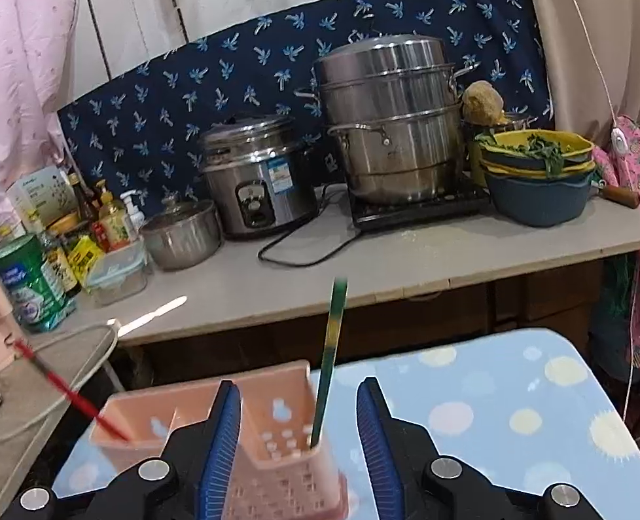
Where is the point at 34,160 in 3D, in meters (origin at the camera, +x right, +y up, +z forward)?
(-0.850, 0.322, 0.976)

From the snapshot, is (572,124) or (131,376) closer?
(131,376)

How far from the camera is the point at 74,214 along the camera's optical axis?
1.022 metres

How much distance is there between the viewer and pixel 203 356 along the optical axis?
794mm

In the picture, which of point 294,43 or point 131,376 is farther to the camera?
point 294,43

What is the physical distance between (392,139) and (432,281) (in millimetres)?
282

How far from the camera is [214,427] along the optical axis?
9.1 cm

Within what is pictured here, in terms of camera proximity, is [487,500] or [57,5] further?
[57,5]

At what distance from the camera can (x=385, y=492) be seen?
78 mm

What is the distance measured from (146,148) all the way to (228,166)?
1.462 ft

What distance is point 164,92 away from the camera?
1034mm

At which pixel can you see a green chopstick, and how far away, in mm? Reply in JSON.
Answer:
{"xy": [328, 357], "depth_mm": 231}

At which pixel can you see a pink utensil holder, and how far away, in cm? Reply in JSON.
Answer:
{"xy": [276, 442], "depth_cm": 32.9}

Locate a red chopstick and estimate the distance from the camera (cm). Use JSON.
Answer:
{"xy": [65, 388], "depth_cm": 27.5}

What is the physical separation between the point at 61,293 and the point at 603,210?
1.196 metres

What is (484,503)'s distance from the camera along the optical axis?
63 millimetres

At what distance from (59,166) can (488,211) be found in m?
1.245

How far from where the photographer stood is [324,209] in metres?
1.021

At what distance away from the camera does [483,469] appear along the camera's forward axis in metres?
0.319

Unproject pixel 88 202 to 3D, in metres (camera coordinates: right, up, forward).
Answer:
(-0.660, 0.176, 1.021)
